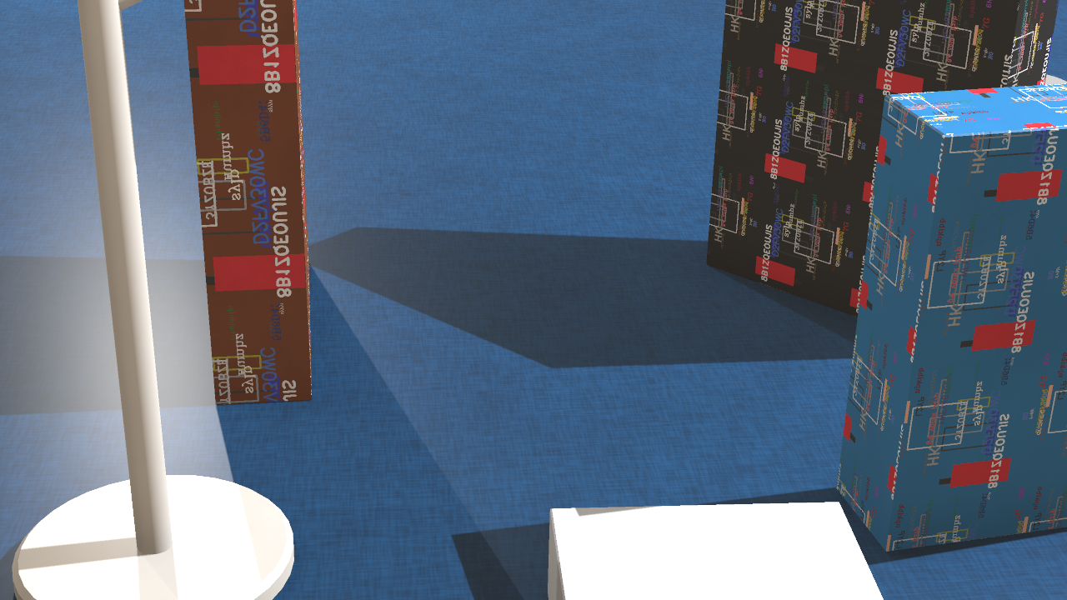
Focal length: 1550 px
From the camera's viewpoint, the farther of the spot at (704, 182) and the spot at (847, 340) is the spot at (704, 182).
A straight line from the spot at (704, 182) to the spot at (920, 431) would be 50.6 centimeters long.
Looking through the camera, the spot at (966, 71) is about 89.2 centimeters away.
A straight line from the spot at (42, 543) to the spot at (280, 202) would be 21.8 centimeters long.
In camera coordinates, the spot at (42, 543) has a depth of 72.8 centimeters.
A string stretched from the spot at (966, 71) to the spot at (847, 340) would measure 18.3 centimeters.
Looking at the spot at (920, 431) and the spot at (706, 152), the one further back is the spot at (706, 152).
The spot at (280, 202) has a depth from the camera of 83.0 centimeters.
